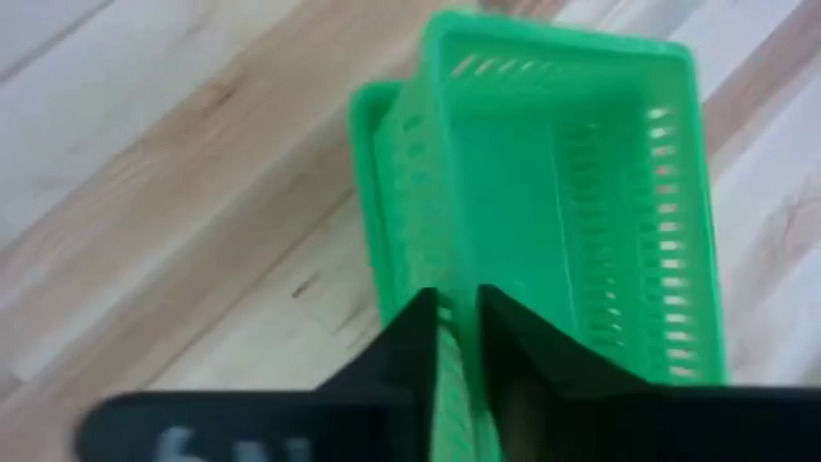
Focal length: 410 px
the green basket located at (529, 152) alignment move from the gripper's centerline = right by 4cm; up by 2cm
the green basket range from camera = 19cm
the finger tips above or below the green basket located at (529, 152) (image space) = below
